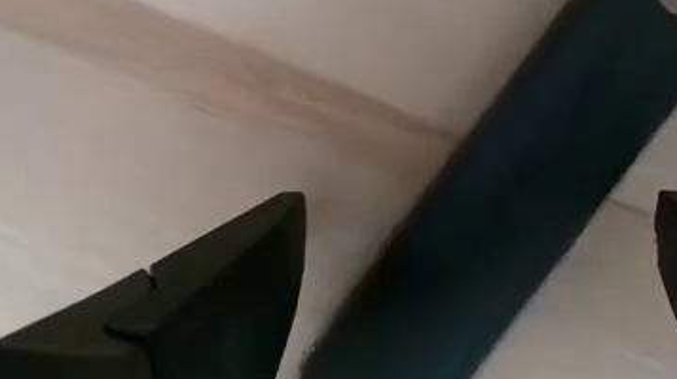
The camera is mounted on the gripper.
Along the hand's own axes, what displacement gets it to the handle seen at (619, 57)? No need to be exact.
Answer: Right 2 centimeters, up 3 centimeters and back 1 centimeter.
